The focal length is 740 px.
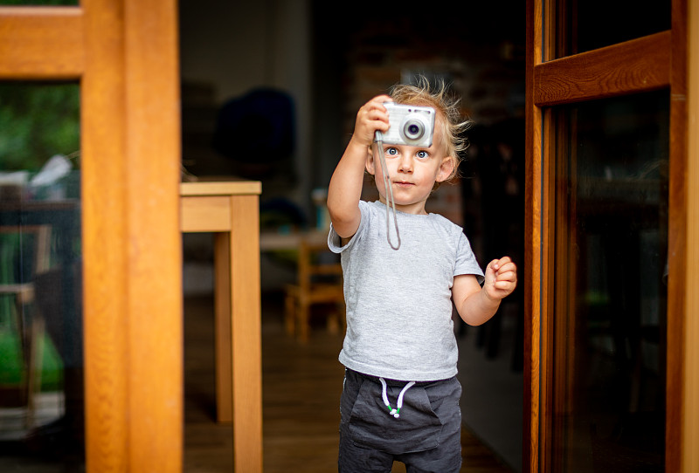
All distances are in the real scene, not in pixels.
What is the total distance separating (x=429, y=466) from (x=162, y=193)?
66cm

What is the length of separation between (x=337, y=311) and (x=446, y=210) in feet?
2.82

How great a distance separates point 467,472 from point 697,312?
105 cm

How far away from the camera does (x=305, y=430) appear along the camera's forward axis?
7.36ft

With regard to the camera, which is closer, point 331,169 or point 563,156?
point 563,156

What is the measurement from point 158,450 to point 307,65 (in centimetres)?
447

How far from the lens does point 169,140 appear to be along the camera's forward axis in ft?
3.60

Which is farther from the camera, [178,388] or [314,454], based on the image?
[314,454]

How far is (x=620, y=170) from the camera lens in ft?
3.96

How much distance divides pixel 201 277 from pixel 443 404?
167 inches

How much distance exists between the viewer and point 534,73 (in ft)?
4.46

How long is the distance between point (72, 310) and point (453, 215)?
10.7ft

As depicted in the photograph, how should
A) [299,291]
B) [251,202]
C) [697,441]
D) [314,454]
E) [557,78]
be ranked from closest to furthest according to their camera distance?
[697,441] → [557,78] → [251,202] → [314,454] → [299,291]

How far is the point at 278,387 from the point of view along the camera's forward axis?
2.77 metres

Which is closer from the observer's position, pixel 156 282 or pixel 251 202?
pixel 156 282

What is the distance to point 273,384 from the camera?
2.81 meters

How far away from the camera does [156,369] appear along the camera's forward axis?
112 cm

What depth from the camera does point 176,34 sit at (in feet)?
3.70

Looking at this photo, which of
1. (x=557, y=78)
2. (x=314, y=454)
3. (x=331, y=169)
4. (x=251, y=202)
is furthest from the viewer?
(x=331, y=169)

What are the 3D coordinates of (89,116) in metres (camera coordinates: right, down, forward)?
(-0.39, -0.18, 1.10)

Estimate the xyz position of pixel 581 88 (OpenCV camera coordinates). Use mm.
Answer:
(381, -243, 1212)

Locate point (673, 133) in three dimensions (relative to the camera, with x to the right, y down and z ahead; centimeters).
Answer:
(45, -14, 101)

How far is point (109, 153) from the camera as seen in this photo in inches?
43.3
